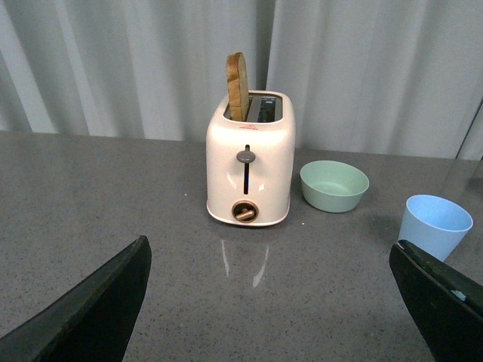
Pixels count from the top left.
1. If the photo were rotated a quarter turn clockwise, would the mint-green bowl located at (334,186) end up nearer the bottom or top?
Bottom.
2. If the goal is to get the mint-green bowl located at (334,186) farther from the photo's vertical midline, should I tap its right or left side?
Left.
